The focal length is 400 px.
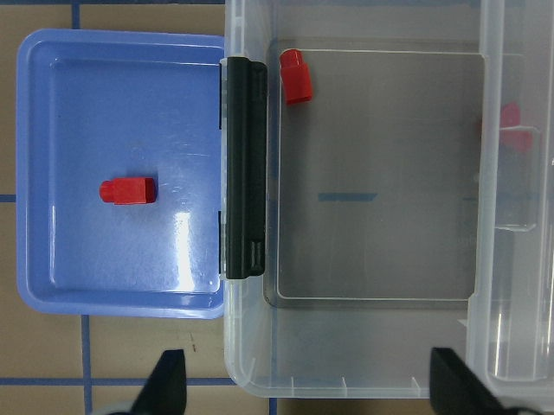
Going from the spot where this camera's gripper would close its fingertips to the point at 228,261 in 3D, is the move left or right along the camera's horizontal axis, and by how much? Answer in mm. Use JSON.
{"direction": "left", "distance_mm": 55}

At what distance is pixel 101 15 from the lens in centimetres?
48.9

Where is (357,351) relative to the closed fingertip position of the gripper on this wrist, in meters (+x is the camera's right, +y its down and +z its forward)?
(0.067, 0.091, 0.254)

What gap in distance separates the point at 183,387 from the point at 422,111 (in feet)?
1.453

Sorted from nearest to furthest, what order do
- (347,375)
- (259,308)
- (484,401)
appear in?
(484,401) → (347,375) → (259,308)

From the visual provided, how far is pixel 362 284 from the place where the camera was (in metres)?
0.505

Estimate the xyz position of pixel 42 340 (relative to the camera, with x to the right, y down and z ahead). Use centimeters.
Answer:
(-30.6, 17.2, 51.3)

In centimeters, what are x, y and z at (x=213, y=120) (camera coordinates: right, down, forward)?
(-8.3, -10.7, 49.5)

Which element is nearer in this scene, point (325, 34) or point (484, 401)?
point (484, 401)

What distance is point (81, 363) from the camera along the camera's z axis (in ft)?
1.689

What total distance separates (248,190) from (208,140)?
189 mm

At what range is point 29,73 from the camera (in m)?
0.473

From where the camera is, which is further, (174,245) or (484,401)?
(174,245)

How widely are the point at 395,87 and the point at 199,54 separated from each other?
239 millimetres

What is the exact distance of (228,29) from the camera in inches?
12.93

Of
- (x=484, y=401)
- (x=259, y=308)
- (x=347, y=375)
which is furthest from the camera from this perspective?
(x=259, y=308)

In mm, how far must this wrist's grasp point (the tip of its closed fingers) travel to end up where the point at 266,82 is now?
239

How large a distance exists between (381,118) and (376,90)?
0.114 ft

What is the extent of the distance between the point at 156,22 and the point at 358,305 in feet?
1.420

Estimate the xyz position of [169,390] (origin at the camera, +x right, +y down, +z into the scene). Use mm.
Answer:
(-34, 57, 124)

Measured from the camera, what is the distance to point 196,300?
0.503m

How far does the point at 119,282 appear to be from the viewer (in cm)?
50.8

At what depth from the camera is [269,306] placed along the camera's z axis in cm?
50.6

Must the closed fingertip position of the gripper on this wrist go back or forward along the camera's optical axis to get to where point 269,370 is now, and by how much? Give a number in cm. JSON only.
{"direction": "forward", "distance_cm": 20.8}

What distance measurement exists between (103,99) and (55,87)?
0.199 ft

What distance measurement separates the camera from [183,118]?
495 mm

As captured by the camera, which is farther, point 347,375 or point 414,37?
point 414,37
